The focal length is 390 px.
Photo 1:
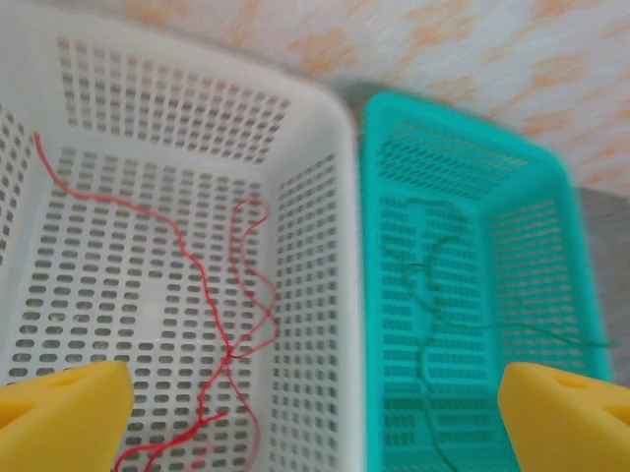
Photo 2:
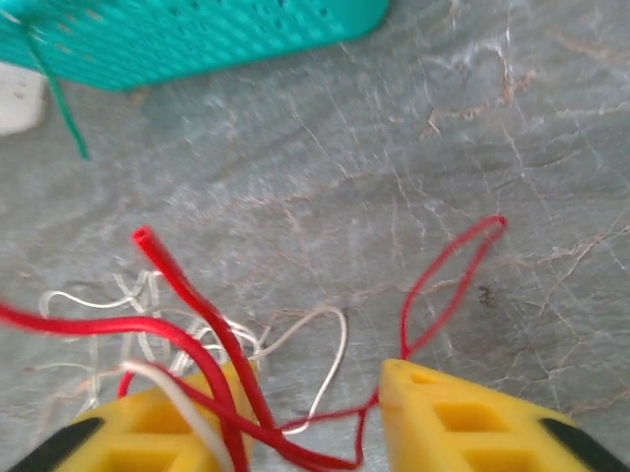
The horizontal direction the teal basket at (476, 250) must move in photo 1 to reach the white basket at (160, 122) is left.
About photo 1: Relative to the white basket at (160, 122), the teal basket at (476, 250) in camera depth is farther.
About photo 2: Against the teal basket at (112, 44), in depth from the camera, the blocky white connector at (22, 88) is farther.
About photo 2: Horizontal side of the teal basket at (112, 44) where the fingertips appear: right
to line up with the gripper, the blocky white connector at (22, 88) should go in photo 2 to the right.
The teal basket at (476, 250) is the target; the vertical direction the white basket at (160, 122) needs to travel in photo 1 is down.
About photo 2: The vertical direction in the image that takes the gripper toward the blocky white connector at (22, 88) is up.
